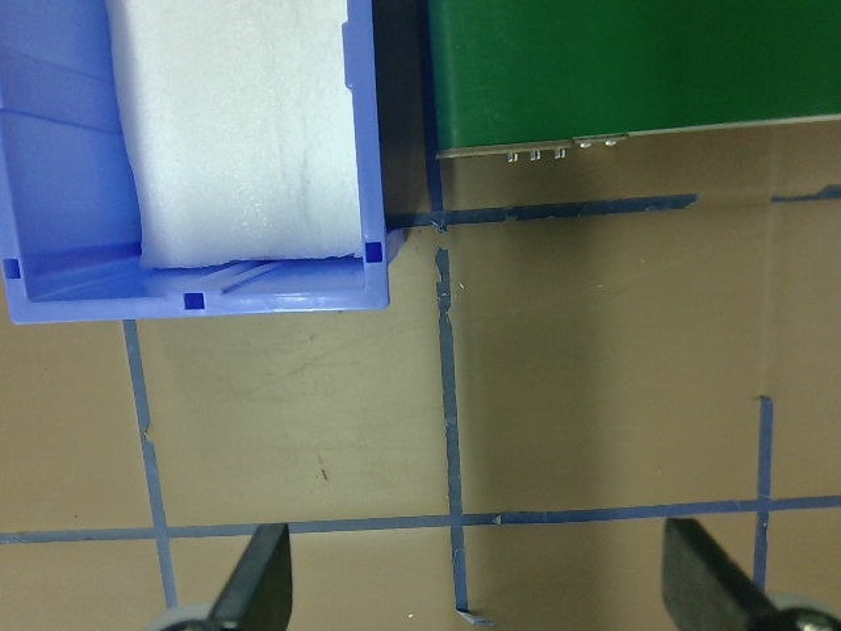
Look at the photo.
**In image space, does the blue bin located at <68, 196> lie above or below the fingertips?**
above

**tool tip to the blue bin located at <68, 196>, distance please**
around 31.9 cm

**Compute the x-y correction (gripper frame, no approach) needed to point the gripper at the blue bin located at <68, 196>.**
left: 22.1 cm, up: 10.5 cm

